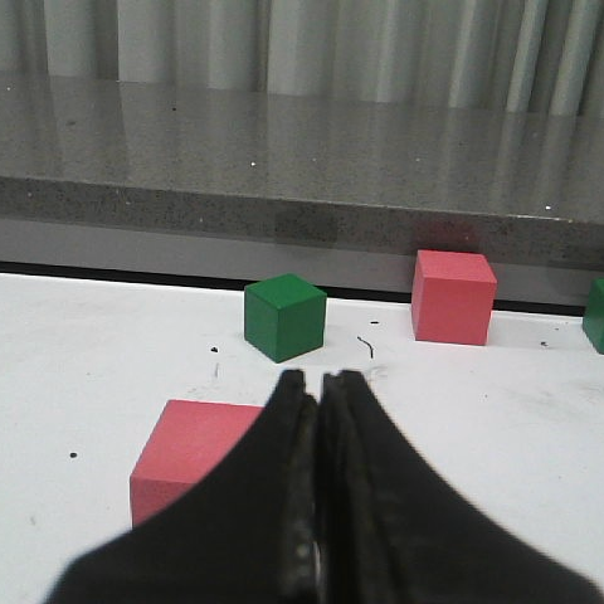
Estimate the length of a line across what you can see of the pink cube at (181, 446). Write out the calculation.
True size ≈ 6.7 cm
Endpoints: (130, 508), (217, 403)
Apparent size = √((217 − 130)² + (508 − 403)²) = 136 px
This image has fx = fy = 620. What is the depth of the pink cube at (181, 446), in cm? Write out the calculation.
Distance from the camera = focal length × true size ÷ apparent size = 620 × 6.7 ÷ 136 = 30.5 cm
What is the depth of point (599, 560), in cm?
32.5
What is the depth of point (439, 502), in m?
0.075
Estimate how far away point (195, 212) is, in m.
0.565
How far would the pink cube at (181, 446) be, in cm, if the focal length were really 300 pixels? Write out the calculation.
Distance from the camera = focal length × true size ÷ apparent size = 300 × 6.7 ÷ 136 = 14.8 cm
